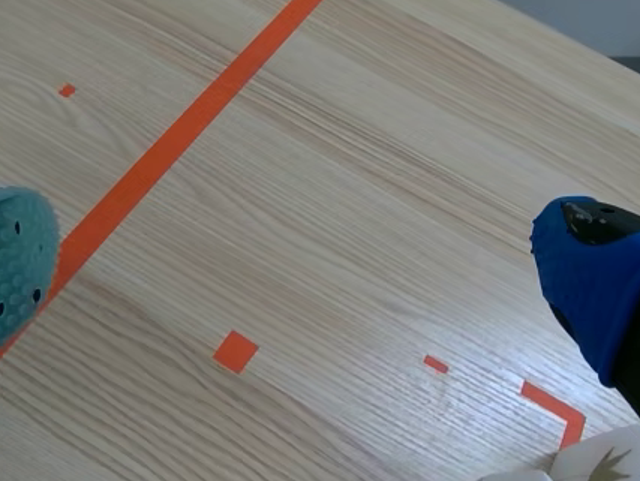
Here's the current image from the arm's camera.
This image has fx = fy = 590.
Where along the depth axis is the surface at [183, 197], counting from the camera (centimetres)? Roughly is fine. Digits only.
38
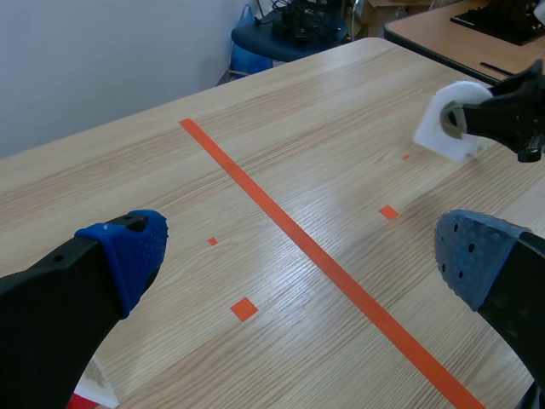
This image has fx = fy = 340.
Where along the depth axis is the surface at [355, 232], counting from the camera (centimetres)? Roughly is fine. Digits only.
40
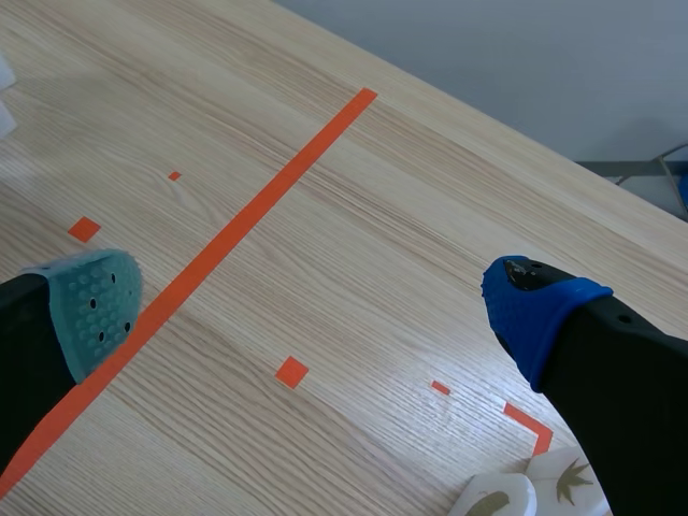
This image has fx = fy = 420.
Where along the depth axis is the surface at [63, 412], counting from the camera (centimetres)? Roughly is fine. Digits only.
29
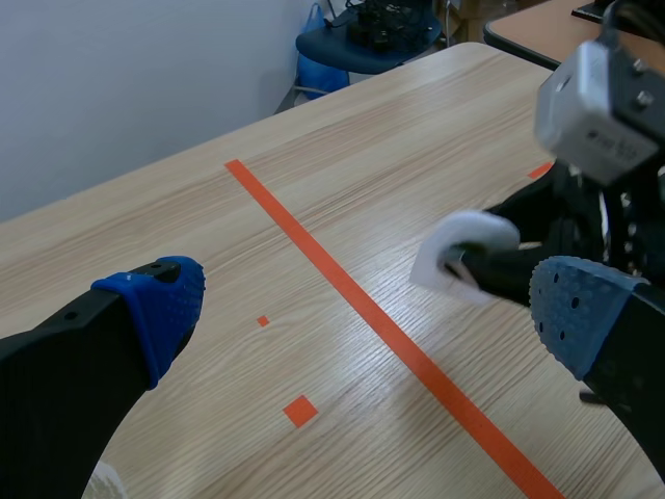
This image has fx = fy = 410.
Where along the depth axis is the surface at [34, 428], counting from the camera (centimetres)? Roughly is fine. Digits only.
6
